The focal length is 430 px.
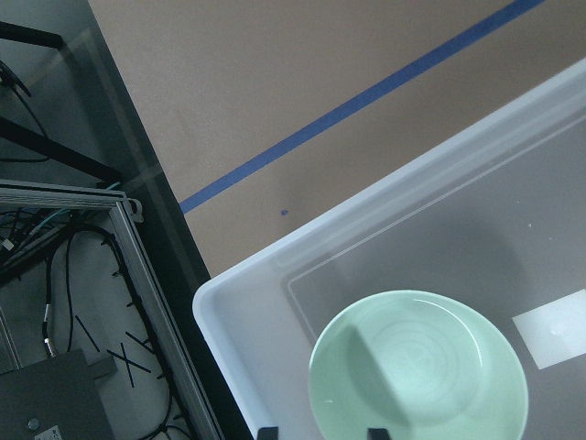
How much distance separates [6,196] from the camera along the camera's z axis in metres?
0.911

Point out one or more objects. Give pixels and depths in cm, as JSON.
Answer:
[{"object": "pale mint-green round plastic bowl", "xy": [417, 367], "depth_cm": 27.8}]

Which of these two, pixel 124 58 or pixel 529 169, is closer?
pixel 529 169

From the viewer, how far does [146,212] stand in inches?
51.87

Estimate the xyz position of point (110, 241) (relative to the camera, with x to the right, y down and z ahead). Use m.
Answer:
(-0.522, 0.054, 1.214)

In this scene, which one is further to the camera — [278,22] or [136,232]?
[136,232]

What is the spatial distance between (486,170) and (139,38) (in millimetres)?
292

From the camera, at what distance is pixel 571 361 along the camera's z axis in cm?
25.8

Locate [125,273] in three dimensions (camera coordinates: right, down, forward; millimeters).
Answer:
(-473, 144, 1202)

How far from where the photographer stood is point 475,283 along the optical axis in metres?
0.275

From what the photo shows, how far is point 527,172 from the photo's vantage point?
10.45 inches

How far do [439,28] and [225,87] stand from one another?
0.525 ft

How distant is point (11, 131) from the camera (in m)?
1.056

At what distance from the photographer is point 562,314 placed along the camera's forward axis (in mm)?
260

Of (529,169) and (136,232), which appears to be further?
(136,232)

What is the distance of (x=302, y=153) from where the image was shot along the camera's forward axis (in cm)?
31.3

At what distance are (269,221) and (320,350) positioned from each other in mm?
105

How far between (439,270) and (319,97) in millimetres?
148
